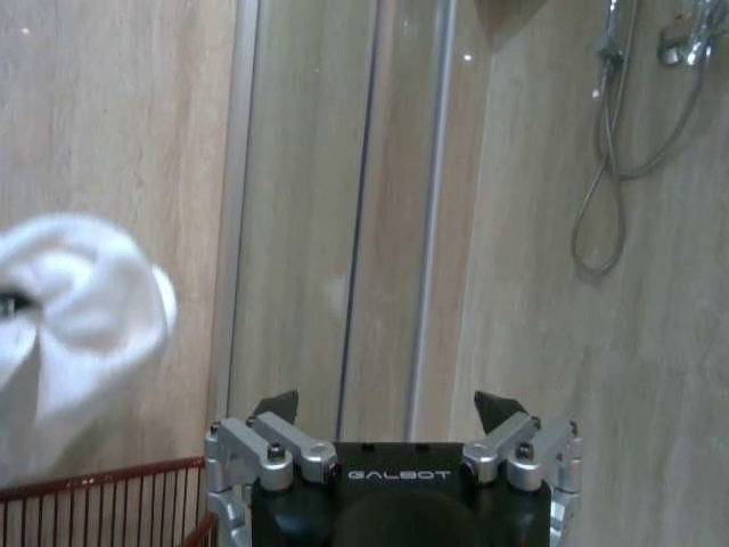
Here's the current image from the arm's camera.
Input: By how much does the camera's distance to point (586,248) exceed its distance to point (206,335)? Answer in cm.
Output: approximately 29.4 cm
Input: Which is farther out, point (238,128) or point (48,119)?
Output: point (238,128)
Input: Which would the camera see as farther away: point (247,82) or point (345,235)?
Output: point (247,82)
Input: Say how far point (238,128) is from point (345,235). Answer in cm.
Output: approximately 38.5 cm
Input: Point (213,220) is how far from the camera? Answer in cm.
Output: approximately 74.9 cm
